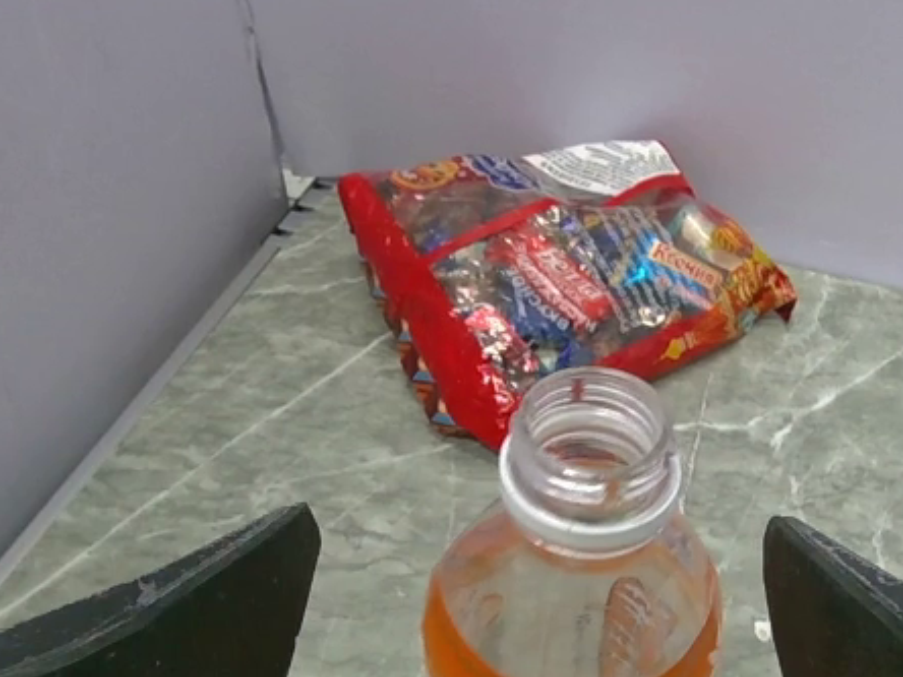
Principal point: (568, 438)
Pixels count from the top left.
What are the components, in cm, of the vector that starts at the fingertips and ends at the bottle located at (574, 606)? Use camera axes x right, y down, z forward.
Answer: (0.7, 1.2, -1.0)
